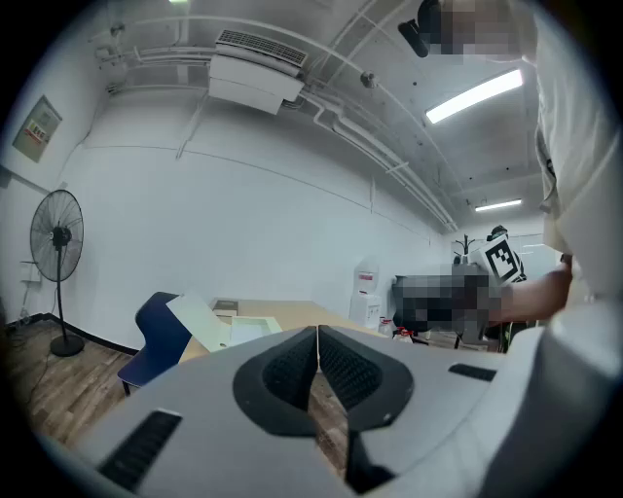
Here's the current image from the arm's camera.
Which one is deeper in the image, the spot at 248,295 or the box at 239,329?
the spot at 248,295
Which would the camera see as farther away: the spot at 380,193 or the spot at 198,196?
the spot at 380,193
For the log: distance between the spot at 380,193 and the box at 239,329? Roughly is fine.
2.7 m
